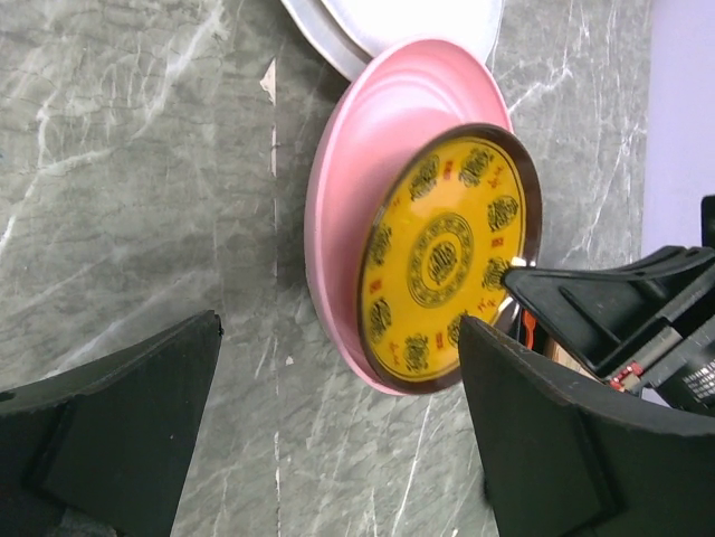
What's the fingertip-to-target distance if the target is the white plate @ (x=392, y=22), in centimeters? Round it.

20 cm.

